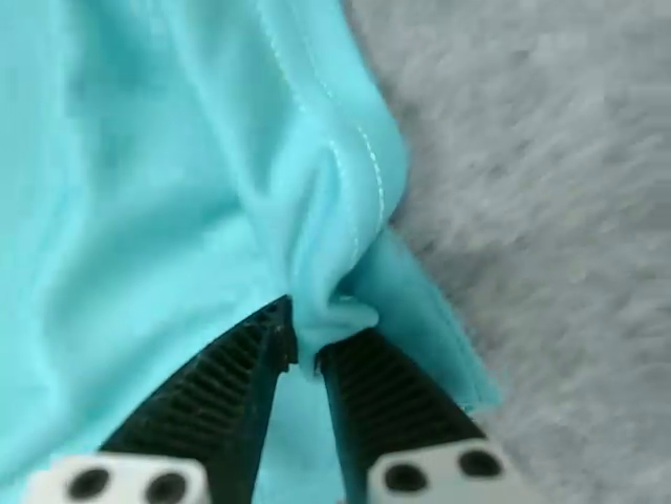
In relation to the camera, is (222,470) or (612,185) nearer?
(222,470)

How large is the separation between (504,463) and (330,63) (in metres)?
0.084

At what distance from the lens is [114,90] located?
11.3cm

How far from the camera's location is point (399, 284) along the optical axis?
12.3 centimetres

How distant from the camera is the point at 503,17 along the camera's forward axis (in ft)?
0.327

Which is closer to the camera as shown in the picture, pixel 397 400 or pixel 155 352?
pixel 397 400

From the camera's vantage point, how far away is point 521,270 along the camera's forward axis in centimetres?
12.6

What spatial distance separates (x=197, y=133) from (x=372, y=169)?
0.142 feet

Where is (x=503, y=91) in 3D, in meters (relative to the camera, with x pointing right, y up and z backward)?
(0.039, 0.034, -0.106)

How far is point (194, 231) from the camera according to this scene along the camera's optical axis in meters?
0.127

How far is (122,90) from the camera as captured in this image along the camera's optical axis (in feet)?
0.370

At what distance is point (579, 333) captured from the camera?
0.443ft

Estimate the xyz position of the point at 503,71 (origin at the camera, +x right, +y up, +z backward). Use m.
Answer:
(0.038, 0.038, -0.105)

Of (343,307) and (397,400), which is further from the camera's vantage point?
(343,307)

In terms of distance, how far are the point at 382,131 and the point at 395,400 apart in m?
0.058

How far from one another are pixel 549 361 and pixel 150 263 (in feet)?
0.385

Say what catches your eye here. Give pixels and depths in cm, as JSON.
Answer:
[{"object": "teal hem", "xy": [336, 209], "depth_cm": 11.1}]

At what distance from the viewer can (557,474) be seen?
16.1 centimetres
